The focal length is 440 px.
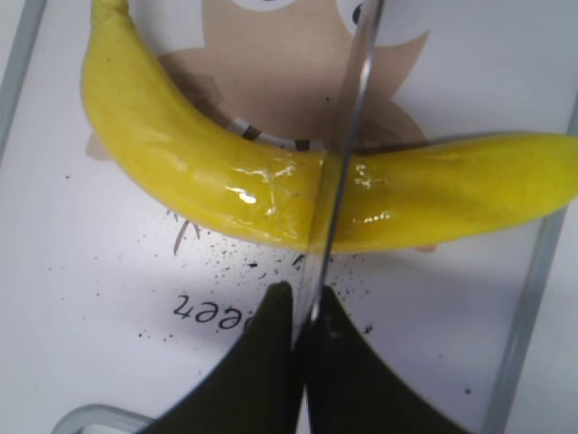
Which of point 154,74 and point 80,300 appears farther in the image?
point 80,300

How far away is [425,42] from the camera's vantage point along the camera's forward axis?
0.15m

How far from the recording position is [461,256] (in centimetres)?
15.9

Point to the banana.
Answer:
(200,166)

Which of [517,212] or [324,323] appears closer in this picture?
[324,323]

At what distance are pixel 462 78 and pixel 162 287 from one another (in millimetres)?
129

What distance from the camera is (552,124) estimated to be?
0.524 ft

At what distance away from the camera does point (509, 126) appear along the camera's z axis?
15.9cm

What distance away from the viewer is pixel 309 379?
0.332 ft

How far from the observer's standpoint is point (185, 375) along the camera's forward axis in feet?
0.52

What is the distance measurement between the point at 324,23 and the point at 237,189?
71 millimetres

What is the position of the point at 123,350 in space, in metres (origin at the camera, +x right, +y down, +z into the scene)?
(-0.059, 0.052, 0.157)

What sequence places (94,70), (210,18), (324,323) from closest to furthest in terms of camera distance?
(324,323)
(94,70)
(210,18)

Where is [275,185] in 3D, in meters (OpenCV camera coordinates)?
(-0.004, -0.005, 0.121)

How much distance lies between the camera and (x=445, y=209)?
124 millimetres

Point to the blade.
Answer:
(348, 146)

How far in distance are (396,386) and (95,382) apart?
124 millimetres

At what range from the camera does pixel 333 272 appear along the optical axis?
0.16 meters

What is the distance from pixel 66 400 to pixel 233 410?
4.81 inches
